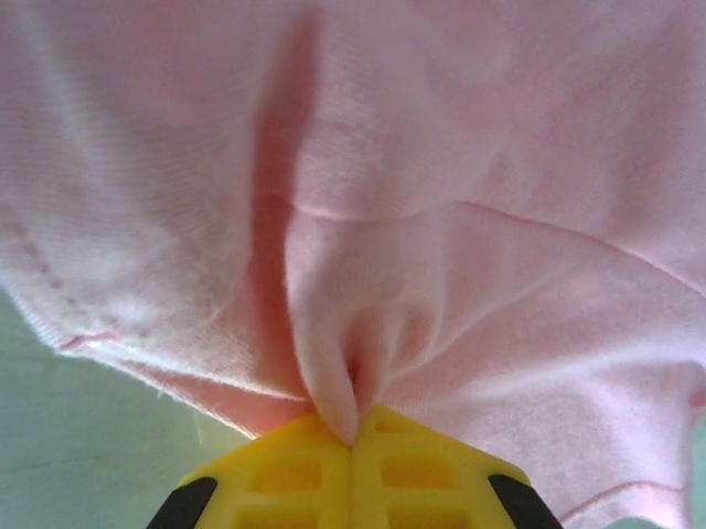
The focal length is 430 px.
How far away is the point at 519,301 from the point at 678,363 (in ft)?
0.203

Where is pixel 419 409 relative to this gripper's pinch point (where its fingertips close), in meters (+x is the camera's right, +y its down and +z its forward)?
(0.016, -0.002, 0.008)

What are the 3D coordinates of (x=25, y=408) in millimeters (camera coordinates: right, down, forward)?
(-51, 23, 69)

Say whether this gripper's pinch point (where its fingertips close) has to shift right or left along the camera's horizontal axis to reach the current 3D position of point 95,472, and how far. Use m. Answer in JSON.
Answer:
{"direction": "left", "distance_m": 0.047}

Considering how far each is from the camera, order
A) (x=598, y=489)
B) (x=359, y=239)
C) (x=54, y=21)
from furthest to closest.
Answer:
(x=598, y=489), (x=359, y=239), (x=54, y=21)

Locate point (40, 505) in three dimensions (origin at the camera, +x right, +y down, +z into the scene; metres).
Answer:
(-0.055, 0.043, 0.077)

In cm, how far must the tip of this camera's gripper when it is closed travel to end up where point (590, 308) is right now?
6.3

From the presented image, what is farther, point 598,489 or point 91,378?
point 598,489

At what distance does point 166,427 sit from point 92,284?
31 mm

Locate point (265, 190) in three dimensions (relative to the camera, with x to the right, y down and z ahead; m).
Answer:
(-0.013, -0.012, 0.070)

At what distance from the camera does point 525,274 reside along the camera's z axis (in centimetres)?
9.3

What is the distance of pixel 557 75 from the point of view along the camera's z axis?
0.078 metres

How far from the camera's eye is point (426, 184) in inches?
2.94

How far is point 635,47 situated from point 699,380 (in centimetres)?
10.1

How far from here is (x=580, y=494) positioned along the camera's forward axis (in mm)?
140

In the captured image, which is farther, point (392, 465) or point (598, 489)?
point (598, 489)

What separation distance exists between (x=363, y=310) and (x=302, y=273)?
0.045 feet

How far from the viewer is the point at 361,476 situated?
0.207ft

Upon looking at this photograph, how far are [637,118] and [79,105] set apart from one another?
0.097 metres

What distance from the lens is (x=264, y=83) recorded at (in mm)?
63

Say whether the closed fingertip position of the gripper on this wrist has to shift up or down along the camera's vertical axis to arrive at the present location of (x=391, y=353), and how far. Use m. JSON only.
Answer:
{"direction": "up", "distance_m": 0.018}

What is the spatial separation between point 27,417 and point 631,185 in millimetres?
121

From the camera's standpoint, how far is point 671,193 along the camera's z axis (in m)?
0.091

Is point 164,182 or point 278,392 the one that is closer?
point 164,182

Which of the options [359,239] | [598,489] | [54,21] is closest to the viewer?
[54,21]

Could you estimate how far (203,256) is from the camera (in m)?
0.068

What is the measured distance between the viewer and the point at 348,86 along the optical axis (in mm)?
63
